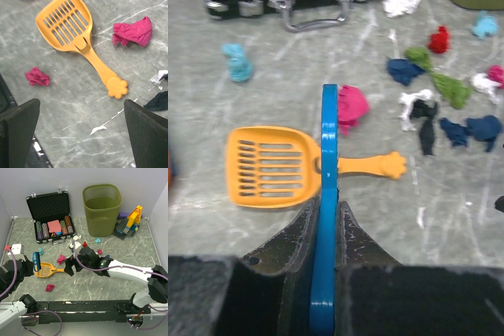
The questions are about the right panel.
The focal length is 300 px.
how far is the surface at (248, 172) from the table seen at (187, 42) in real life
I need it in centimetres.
About 20.7 centimetres
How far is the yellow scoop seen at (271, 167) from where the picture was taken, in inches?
About 16.0 inches
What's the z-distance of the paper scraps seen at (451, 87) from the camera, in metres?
About 0.484 metres
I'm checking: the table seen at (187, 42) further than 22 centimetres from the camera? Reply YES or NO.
YES
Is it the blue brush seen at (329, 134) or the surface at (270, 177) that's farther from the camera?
The surface at (270, 177)
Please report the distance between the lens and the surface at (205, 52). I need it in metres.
About 0.425 metres
